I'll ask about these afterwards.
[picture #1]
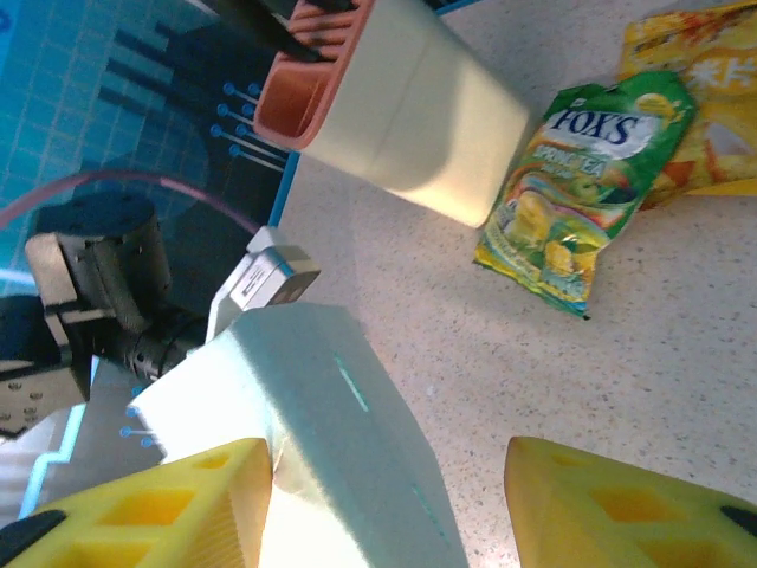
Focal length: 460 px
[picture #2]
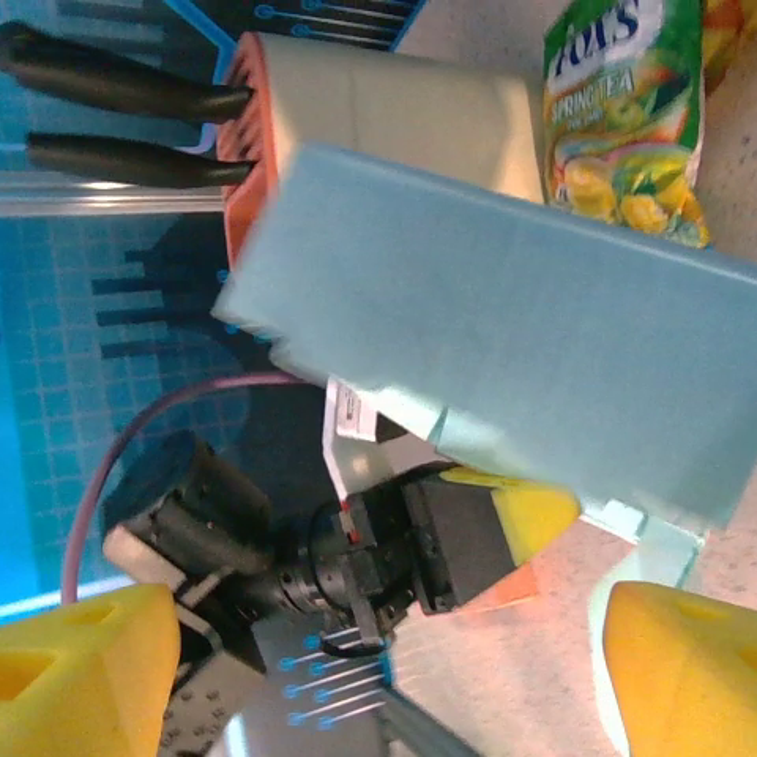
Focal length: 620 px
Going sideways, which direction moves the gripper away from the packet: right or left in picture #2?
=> Left.
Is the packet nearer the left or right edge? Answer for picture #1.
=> Right.
